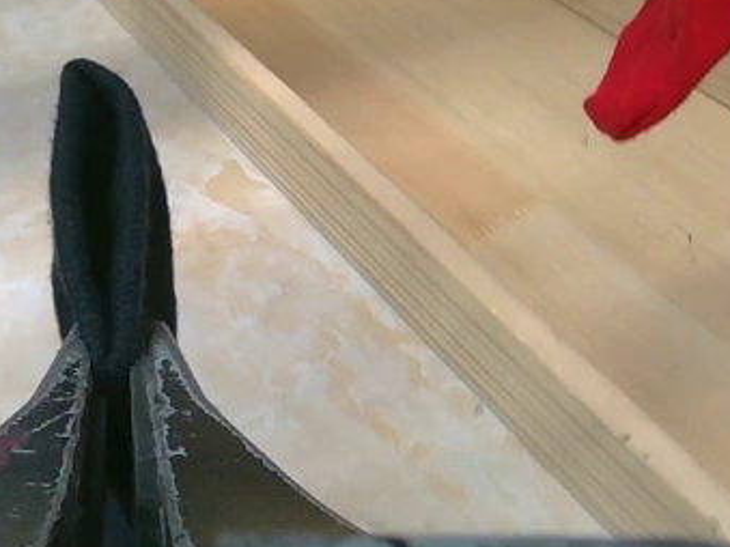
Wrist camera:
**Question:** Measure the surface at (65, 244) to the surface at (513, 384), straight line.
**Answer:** Approx. 10.9 inches

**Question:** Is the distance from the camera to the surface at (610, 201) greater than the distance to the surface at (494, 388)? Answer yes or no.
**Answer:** Yes

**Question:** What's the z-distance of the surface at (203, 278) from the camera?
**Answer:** Approx. 17.5 inches

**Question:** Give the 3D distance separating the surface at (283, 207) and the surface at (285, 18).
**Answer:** Approx. 6.0 inches

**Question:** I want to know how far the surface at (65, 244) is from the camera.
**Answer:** Approx. 5.3 inches

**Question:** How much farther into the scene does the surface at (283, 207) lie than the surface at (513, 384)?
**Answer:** Approx. 3.5 inches

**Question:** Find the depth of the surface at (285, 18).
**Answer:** Approx. 22.4 inches

